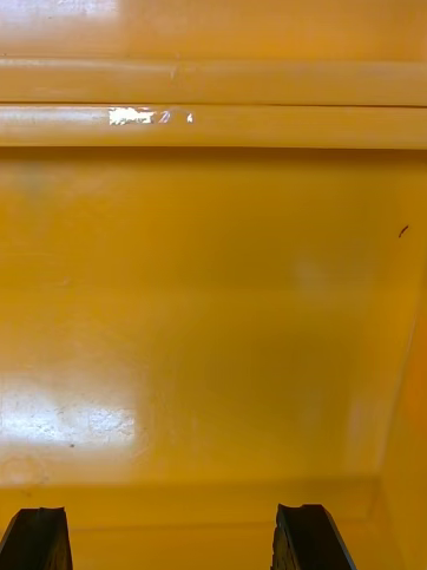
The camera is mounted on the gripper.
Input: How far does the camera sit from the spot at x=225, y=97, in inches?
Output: The camera is separated from the spot at x=225, y=97 by 6.9 inches.
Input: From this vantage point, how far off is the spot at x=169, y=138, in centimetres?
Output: The camera is separated from the spot at x=169, y=138 by 17.8 centimetres.
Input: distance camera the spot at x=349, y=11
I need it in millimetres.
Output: The depth of the spot at x=349, y=11 is 228 millimetres.
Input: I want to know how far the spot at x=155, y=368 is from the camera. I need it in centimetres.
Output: The spot at x=155, y=368 is at a depth of 28.3 centimetres.
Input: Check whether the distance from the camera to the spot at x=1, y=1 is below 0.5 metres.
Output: yep
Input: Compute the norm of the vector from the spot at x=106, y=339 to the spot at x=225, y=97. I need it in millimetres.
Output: The distance from the spot at x=106, y=339 to the spot at x=225, y=97 is 156 millimetres.
